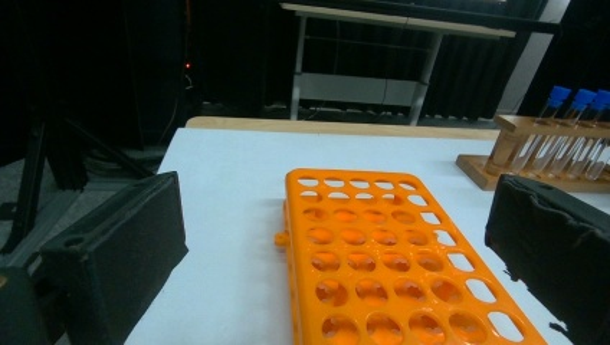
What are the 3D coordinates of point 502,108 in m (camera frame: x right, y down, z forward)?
(1.690, -0.554, 2.653)

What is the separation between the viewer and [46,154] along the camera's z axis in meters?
1.19

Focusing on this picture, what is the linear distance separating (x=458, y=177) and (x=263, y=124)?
0.31 meters

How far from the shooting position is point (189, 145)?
15.58 inches

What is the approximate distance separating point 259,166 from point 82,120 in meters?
1.27

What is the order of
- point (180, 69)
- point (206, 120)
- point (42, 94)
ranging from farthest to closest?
point (180, 69) > point (42, 94) > point (206, 120)

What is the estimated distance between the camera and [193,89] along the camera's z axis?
6.016 feet

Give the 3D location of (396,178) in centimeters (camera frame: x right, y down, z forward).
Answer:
(8.3, 0.5, 28.4)

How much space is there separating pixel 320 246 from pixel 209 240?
0.358ft

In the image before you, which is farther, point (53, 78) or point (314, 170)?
point (53, 78)

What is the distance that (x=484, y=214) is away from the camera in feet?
1.10

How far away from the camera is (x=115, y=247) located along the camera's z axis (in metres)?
0.06

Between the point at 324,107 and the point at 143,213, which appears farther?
the point at 324,107

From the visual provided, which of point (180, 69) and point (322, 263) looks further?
point (180, 69)

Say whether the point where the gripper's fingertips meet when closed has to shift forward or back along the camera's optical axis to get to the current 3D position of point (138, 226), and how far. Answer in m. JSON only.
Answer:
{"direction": "back", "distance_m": 0.044}

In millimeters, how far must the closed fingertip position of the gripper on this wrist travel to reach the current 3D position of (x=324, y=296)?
90

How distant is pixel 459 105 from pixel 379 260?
2673 millimetres

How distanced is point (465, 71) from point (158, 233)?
272.8 cm

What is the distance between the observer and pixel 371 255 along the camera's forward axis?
19.9cm

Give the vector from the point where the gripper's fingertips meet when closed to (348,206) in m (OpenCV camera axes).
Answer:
(0.024, 0.018, 0.127)

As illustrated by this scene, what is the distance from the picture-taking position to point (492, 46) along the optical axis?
2.31 m

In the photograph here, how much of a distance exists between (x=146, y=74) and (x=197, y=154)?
1.15 meters

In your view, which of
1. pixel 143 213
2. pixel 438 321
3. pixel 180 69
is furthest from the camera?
pixel 180 69

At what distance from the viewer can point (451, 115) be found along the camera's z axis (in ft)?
8.36

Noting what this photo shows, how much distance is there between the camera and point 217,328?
0.20 m

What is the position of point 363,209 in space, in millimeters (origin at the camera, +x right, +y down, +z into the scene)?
(44, 28, 240)

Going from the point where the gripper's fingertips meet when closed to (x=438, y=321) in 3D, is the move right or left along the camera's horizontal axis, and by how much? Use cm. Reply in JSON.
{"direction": "right", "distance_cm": 6.0}
